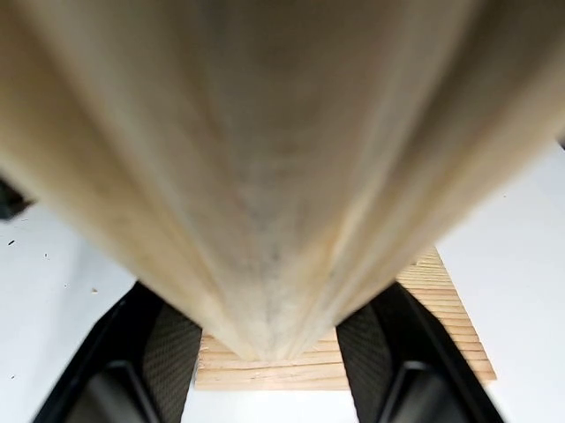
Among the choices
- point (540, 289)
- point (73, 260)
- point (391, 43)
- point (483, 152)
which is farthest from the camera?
point (540, 289)

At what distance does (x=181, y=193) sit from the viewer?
0.207 feet

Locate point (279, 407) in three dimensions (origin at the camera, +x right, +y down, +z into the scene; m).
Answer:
(0.003, 0.118, 0.175)

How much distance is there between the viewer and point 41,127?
65 millimetres

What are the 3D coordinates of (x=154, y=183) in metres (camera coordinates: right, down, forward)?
(-0.028, -0.010, 0.064)

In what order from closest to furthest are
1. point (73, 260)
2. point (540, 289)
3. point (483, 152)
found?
point (483, 152) → point (73, 260) → point (540, 289)

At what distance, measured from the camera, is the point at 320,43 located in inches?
1.84

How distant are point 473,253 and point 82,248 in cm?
40.7

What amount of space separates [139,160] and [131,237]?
0.86 inches

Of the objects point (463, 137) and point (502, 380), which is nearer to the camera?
point (463, 137)

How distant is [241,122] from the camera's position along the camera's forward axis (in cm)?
5.4

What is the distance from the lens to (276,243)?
6.3 cm

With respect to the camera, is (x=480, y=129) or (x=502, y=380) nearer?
(x=480, y=129)

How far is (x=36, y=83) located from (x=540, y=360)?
39.7cm

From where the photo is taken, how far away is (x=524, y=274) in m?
0.31

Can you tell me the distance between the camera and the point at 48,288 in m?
0.20

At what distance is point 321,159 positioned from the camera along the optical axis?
0.06 metres

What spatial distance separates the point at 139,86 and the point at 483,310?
343 millimetres

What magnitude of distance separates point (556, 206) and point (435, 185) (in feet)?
1.72

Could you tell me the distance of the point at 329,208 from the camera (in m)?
0.06

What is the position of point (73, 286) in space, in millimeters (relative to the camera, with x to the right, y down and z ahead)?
(-155, 46, 208)

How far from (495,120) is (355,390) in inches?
2.99

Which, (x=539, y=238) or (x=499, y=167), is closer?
(x=499, y=167)
